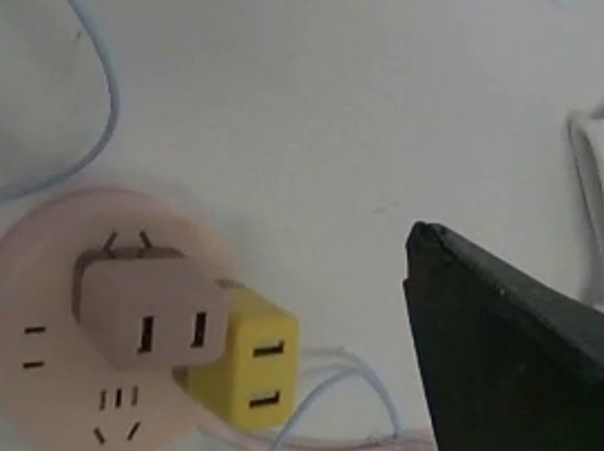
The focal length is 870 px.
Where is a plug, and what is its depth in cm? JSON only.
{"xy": [151, 306], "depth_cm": 27.0}
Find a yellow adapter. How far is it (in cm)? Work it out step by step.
Location: (244, 387)
Endpoints: (223, 419), (278, 308)
Span in pixels = sqrt((278 - 223)^2 + (419 - 308)^2) = 124 px
True span: about 4.2 cm
Distance from the camera = focal length * true span / span in pixels = 870 * 4.2 / 124 = 29.5 cm
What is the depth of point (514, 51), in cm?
42.1
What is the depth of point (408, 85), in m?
0.40
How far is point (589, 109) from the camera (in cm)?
44.9
